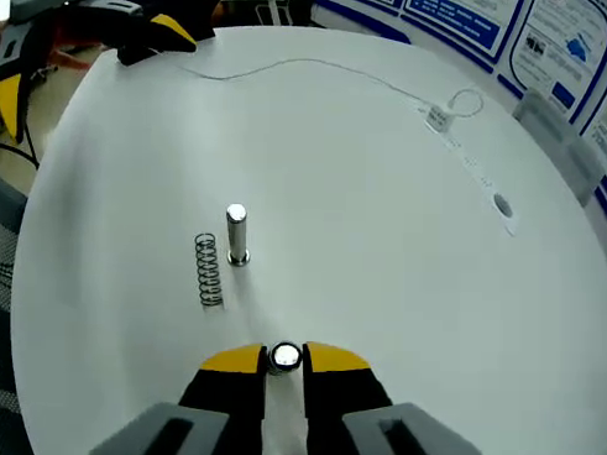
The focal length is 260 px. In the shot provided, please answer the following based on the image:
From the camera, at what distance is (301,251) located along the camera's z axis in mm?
203

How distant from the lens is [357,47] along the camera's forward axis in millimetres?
548

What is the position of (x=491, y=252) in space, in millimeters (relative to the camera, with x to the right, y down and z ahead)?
(219, 30, 244)

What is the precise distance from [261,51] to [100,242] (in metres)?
0.455

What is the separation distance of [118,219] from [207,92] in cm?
22.5

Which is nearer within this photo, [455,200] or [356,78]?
[455,200]

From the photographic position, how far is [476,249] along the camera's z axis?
242mm

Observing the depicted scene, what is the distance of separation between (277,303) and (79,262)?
16.9 centimetres

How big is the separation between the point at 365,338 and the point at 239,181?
0.561ft

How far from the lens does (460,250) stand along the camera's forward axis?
0.236 meters

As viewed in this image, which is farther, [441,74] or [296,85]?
[441,74]

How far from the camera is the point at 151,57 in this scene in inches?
14.81

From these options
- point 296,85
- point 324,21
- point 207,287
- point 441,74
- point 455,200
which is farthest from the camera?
point 324,21

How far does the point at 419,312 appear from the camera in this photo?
192mm

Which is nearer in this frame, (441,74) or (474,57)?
(441,74)

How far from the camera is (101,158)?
0.217 m

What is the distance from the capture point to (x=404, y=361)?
0.167 meters

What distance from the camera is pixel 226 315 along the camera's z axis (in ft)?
0.542

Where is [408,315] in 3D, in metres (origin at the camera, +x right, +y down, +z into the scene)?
(0.084, 0.070, 0.188)

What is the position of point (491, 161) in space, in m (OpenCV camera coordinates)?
(0.335, -0.113, 0.363)

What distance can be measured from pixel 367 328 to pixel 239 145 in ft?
0.698

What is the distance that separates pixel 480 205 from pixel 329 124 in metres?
0.224

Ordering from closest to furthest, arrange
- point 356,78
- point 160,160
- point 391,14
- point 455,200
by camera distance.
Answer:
point 160,160 < point 455,200 < point 356,78 < point 391,14
